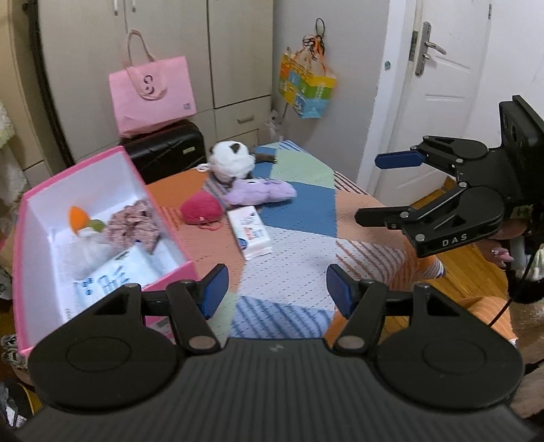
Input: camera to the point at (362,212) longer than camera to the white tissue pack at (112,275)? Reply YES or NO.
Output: NO
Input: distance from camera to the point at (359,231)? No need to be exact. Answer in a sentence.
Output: Along the camera's viewing axis, the point at (359,231) is 387 millimeters out.
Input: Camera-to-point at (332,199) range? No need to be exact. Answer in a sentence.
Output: From where the picture was taken, the point at (332,199) is about 443 millimeters away.
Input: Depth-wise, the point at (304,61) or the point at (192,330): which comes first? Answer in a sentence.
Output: When the point at (304,61) and the point at (192,330) are compared by distance to the camera, the closer is the point at (192,330).
